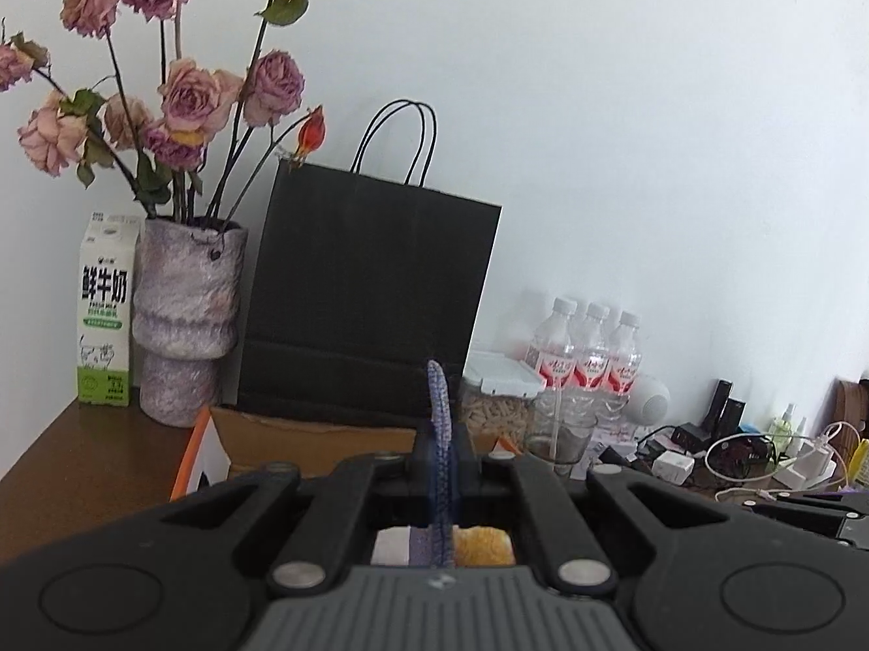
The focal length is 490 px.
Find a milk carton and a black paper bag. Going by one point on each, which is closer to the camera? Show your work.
Milk carton: pixel (108, 245), depth ≈ 46.0 cm
Black paper bag: pixel (369, 272), depth ≈ 52.7 cm
Depths: 46.0 < 52.7
Closer: milk carton
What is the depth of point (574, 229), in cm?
68.5
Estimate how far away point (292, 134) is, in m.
0.55
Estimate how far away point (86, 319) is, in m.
0.46
